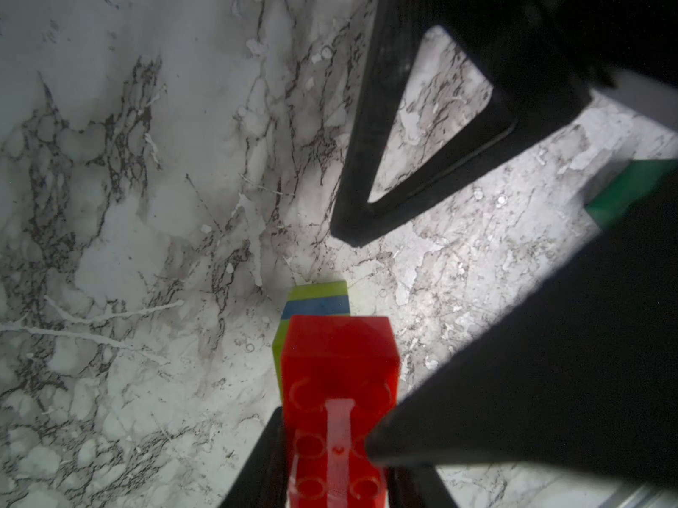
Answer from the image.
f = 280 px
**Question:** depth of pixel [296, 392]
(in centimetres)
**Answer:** 6.9 centimetres

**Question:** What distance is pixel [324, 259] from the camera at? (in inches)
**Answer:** 6.0 inches

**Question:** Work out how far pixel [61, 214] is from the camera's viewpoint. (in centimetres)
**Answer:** 14.0 centimetres

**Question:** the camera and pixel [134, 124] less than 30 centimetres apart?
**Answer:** yes

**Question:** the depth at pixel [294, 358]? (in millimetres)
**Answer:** 67 millimetres

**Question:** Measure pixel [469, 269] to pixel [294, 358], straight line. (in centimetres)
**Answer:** 12.4 centimetres

